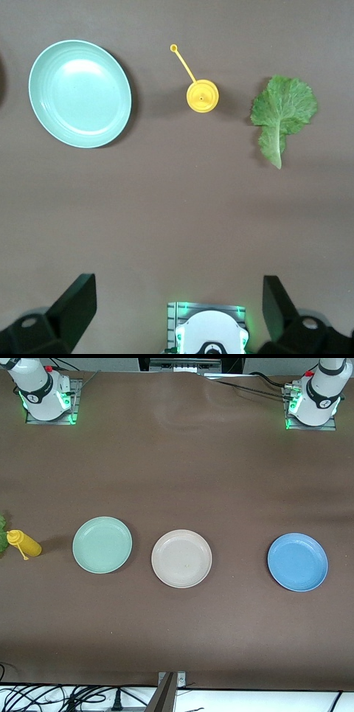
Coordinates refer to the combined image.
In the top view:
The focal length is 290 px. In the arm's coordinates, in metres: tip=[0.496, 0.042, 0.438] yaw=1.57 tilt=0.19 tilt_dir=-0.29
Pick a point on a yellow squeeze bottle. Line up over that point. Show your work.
Yellow squeeze bottle: pixel (203, 96)
Going straight down, the gripper lands at: (204, 143)
Gap right in the image ~ 0.003 m
Gap up in the image ~ 0.097 m
Image right, in the arm's axes = (cos(yaw), sin(yaw)) = (cos(1.57), sin(1.57)) = (0.001, 1.000)
Image up, in the arm's axes = (-sin(yaw), cos(yaw)) = (-1.000, 0.001)
Move = gap right * image right + gap up * image up = 0.003 * (0.001, 1.000) + 0.097 * (-1.000, 0.001) = (-0.097, 0.003) m
Target = tip + move = (0.496, 0.042) + (-0.097, 0.003) = (0.399, 0.045) m
Length of the move = sqrt((-0.097)**2 + 0.003**2) = 0.097 m
Lined up to begin with (within 0.02 m)? 0.097 >= 0.02, so no
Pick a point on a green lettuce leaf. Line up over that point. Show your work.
Green lettuce leaf: pixel (281, 114)
Going straight down, the gripper lands at: (204, 143)
Gap right in the image ~ 0.148 m
Gap up in the image ~ 0.060 m
Image right, in the arm's axes = (cos(yaw), sin(yaw)) = (cos(1.57), sin(1.57)) = (0.001, 1.000)
Image up, in the arm's axes = (-sin(yaw), cos(yaw)) = (-1.000, 0.001)
Move = gap right * image right + gap up * image up = 0.148 * (0.001, 1.000) + 0.060 * (-1.000, 0.001) = (-0.060, 0.148) m
Target = tip + move = (0.496, 0.042) + (-0.060, 0.148) = (0.436, 0.190) m
Length of the move = sqrt((-0.060)**2 + 0.148**2) = 0.160 m
Lined up to begin with (within 0.02 m)? 0.160 >= 0.02, so no
